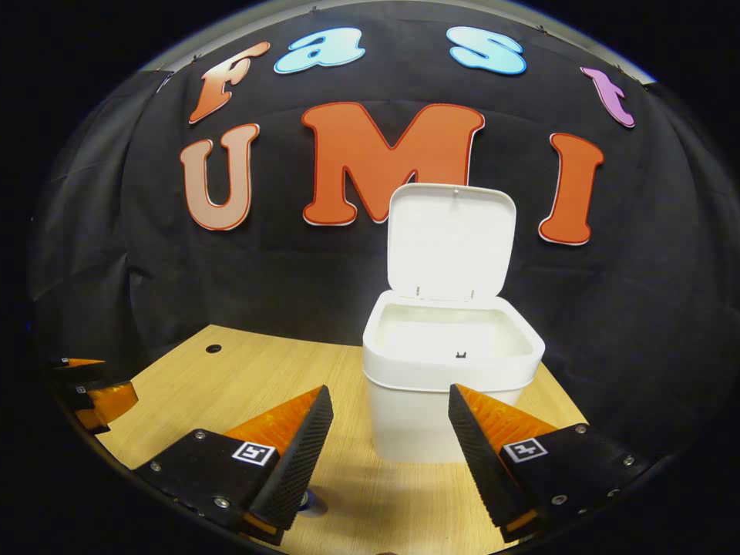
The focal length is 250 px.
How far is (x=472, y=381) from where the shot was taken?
19.1 cm

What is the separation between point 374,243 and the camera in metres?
0.497

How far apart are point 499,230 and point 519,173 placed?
18.4 cm

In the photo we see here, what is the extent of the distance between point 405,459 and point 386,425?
0.144m

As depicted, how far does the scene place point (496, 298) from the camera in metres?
0.337

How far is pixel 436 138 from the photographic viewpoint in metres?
0.376

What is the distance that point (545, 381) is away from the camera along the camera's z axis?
44.3 cm

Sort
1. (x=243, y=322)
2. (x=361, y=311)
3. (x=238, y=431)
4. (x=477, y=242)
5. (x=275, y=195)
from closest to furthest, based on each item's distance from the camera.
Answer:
(x=238, y=431) → (x=477, y=242) → (x=275, y=195) → (x=361, y=311) → (x=243, y=322)

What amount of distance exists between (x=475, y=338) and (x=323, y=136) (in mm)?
500

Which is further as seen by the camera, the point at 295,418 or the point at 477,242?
the point at 477,242

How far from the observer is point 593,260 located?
1.292 feet

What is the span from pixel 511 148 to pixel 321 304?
1.920 feet

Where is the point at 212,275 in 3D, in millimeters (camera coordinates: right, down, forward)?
(-480, -10, 640)

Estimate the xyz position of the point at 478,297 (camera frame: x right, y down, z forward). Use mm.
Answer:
(168, 34, 357)

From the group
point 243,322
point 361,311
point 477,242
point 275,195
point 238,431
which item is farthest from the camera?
point 243,322

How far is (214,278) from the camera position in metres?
0.643

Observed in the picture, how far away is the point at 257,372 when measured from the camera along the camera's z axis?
1.779 feet

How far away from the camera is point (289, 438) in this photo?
0.082m

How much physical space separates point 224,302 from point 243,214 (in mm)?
341

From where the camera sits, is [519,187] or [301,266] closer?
[519,187]

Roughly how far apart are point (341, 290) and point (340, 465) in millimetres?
423

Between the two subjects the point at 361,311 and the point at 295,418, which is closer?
the point at 295,418

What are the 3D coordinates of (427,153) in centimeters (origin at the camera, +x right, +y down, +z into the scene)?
(10.1, -26.1, 39.2)
